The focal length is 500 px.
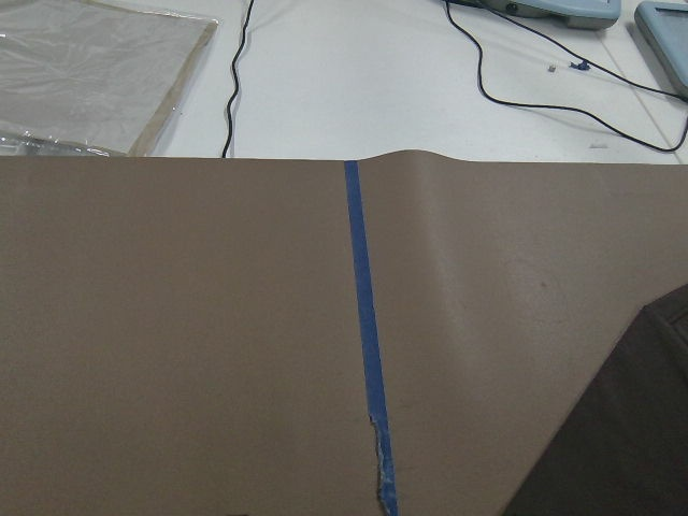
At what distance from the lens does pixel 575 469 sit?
26.7cm

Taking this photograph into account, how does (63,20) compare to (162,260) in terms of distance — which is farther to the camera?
(63,20)

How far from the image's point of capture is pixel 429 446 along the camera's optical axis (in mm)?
268

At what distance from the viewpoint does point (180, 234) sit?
33.5cm

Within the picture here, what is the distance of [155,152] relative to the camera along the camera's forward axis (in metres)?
0.52

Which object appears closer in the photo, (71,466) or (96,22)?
(71,466)

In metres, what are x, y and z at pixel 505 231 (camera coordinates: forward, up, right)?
(0.359, 0.021, 0.116)

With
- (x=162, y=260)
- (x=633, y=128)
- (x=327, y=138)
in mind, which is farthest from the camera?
(x=633, y=128)

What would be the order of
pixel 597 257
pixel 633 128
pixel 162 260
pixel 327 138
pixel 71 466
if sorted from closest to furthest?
pixel 71 466 → pixel 162 260 → pixel 597 257 → pixel 327 138 → pixel 633 128

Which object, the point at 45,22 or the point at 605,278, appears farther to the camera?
the point at 45,22

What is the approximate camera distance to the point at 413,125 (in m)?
0.58

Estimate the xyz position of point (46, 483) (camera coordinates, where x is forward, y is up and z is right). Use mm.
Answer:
(242, -108, -145)

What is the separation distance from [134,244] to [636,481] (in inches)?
12.84

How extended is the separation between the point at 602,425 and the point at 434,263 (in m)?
0.14

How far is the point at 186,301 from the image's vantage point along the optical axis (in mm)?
306

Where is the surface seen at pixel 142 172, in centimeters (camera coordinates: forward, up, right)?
(36.4, 6.4, -14.7)

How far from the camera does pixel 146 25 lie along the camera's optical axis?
63.6 centimetres

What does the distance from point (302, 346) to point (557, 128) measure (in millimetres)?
465

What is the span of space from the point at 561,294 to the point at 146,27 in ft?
1.94

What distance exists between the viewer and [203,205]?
1.150ft

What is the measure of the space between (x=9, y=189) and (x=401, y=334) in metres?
0.29

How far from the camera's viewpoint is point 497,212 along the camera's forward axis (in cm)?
37.0

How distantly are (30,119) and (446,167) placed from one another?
432 mm
